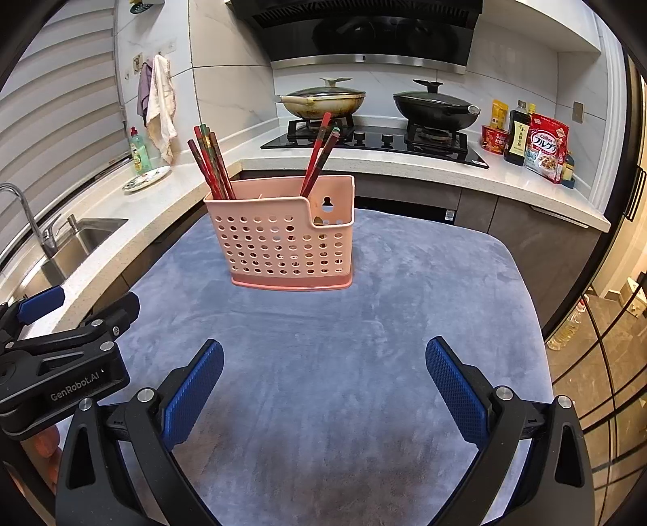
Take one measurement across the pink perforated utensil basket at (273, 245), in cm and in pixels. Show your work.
Real size ≈ 15.9 cm
Edges: (278, 177), (281, 290)
Size in pixels = √((281 - 278)² + (290 - 177)²) = 113 px
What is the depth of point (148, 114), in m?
0.58
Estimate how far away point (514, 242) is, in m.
0.64
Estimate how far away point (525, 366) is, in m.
0.23
